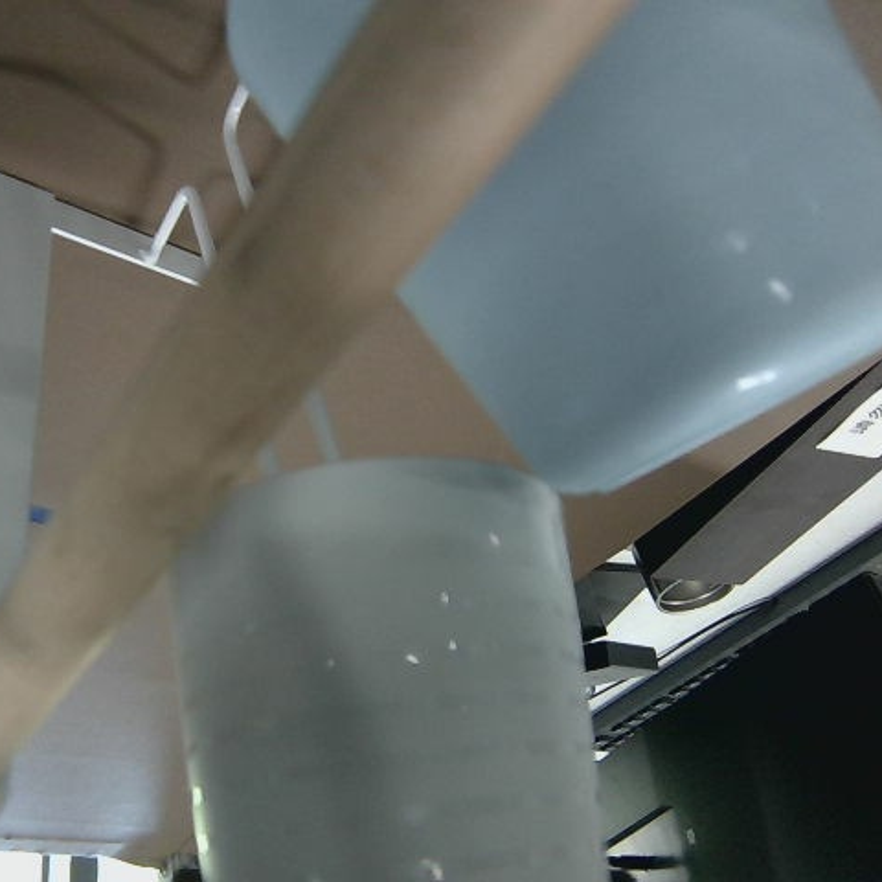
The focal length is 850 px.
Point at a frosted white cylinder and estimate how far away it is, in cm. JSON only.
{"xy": [383, 699], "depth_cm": 10.4}
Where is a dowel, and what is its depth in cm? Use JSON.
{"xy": [256, 423], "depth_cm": 7.2}
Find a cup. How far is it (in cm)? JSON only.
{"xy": [658, 223], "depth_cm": 9.1}
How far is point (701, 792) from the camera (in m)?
0.503
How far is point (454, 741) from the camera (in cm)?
10.4
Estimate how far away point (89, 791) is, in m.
0.570
